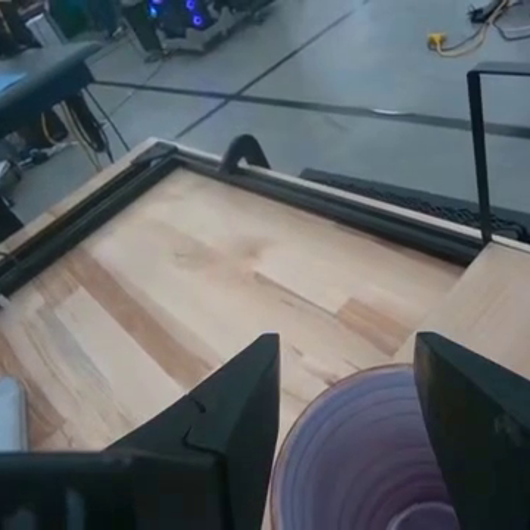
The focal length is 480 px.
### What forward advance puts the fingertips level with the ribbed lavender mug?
about 0.063 m

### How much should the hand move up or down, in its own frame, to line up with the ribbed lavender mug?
down: 0.101 m

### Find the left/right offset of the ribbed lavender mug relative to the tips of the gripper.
right: 0.013 m

